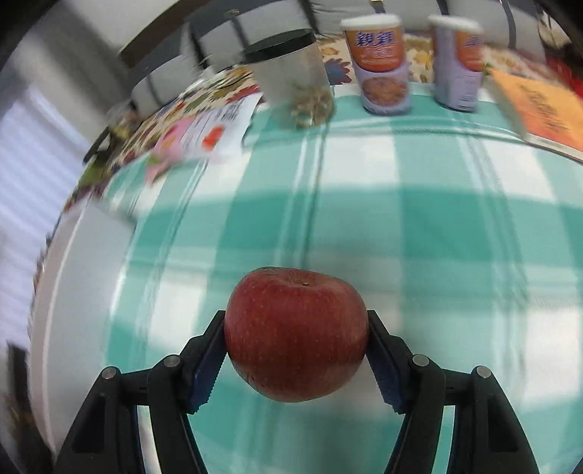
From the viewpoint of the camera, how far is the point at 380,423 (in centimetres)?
9.8

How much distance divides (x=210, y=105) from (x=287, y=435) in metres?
0.844

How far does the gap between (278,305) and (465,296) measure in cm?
12.2

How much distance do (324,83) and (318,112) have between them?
0.037 metres

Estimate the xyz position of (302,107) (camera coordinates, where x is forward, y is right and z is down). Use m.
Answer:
(0.237, 0.012, -0.149)

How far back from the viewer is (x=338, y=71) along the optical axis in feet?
1.505

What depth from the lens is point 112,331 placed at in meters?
0.228

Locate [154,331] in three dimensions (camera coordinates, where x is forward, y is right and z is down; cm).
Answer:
(19.7, -14.3, 9.6)

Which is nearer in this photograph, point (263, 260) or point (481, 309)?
point (481, 309)

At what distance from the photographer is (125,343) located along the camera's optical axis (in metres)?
0.208

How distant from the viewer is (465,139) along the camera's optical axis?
0.549ft

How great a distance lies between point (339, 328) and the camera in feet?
0.257

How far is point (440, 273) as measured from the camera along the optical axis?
0.424ft

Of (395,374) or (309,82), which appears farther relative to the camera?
(309,82)

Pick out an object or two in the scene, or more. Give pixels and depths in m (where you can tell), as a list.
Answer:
- booklet [547, 111]
- bed [367, 176]: 0.188 m
- jar [291, 75]: 0.198 m
- red apple [295, 336]: 0.074 m

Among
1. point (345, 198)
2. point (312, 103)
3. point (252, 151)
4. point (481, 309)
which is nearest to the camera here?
point (481, 309)

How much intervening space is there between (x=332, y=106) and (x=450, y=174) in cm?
15.3

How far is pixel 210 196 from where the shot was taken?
0.841ft
